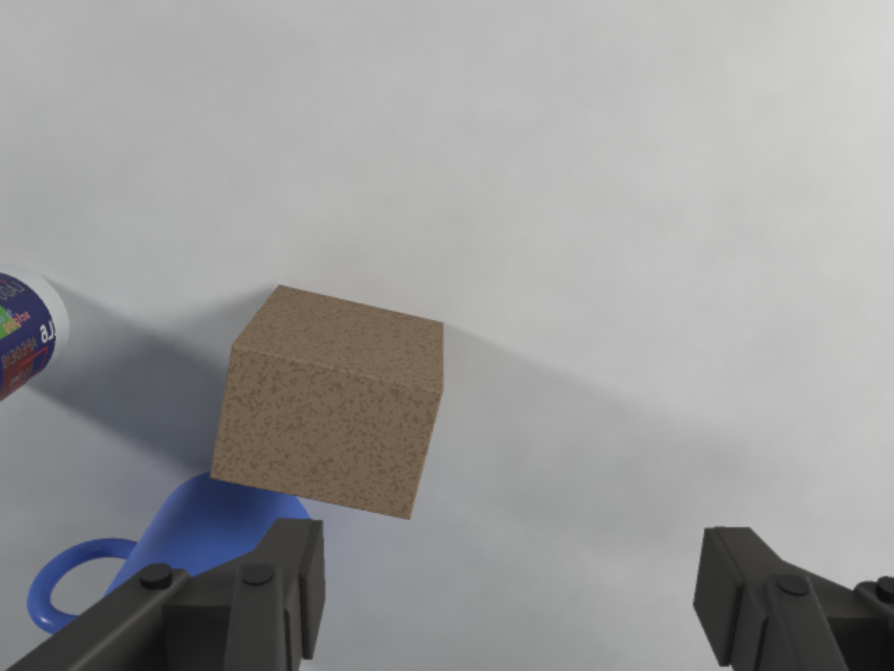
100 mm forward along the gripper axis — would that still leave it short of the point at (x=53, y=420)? Yes.
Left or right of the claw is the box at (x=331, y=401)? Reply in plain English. From what I can see, left.
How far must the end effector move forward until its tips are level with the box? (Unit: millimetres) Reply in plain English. 167 mm.
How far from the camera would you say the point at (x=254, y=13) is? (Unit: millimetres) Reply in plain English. Approximately 355 mm.
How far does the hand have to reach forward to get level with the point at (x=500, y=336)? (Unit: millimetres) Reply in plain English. 259 mm or so.
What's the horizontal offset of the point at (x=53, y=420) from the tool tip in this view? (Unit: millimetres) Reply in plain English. About 216 mm to the left, I think.
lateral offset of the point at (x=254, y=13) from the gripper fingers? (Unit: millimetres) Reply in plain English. Estimate: 96 mm to the left.
